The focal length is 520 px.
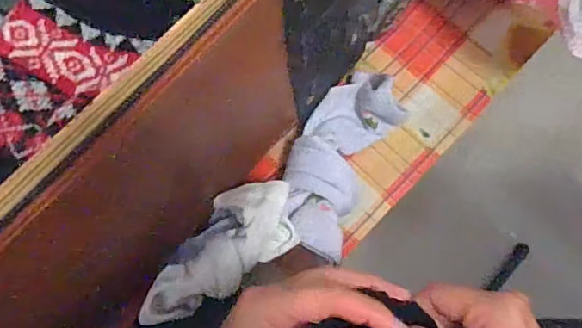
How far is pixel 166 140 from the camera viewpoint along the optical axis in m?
0.34

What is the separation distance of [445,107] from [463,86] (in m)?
0.03

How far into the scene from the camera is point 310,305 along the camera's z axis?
0.26 m

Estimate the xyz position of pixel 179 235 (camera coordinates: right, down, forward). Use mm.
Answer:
(-77, 50, 360)

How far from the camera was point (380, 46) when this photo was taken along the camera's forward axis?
465 millimetres

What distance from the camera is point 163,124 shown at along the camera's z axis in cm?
33.5

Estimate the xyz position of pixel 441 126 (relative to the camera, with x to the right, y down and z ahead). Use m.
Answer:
(0.129, -0.032, 0.439)

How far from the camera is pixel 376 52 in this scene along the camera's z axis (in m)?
0.46

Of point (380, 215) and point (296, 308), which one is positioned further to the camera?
point (380, 215)

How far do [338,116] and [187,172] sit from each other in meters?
0.13

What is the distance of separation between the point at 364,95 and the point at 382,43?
0.251 feet

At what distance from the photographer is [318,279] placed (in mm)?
292

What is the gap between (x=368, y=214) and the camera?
420mm

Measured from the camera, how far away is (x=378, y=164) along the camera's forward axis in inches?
17.13

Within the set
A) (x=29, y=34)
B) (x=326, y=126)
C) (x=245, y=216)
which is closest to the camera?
(x=29, y=34)

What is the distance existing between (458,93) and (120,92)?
317 millimetres

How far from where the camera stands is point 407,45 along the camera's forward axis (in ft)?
1.52

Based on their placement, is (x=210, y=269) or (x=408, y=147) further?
(x=408, y=147)

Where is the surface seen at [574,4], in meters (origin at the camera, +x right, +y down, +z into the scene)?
(0.238, -0.134, 0.425)

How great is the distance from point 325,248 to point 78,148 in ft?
0.67

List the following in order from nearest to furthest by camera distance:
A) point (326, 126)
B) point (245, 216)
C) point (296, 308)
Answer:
1. point (296, 308)
2. point (245, 216)
3. point (326, 126)

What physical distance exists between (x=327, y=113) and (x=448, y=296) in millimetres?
179

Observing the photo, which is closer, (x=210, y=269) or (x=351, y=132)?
(x=210, y=269)
